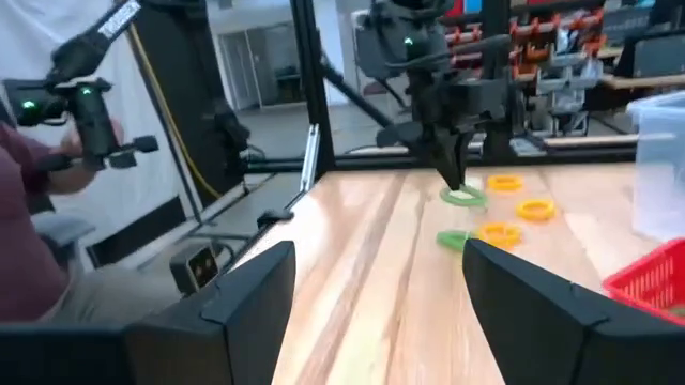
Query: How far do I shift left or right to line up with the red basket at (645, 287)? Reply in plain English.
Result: Probably 238 millimeters right.
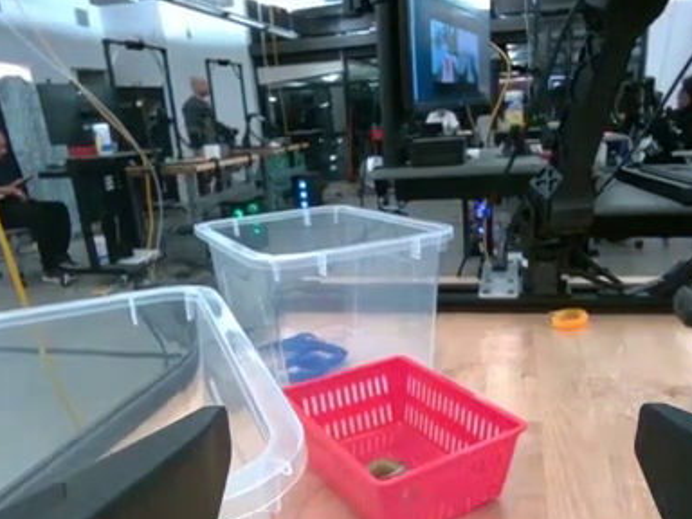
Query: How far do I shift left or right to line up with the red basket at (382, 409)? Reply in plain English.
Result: Probably 5 millimeters left.
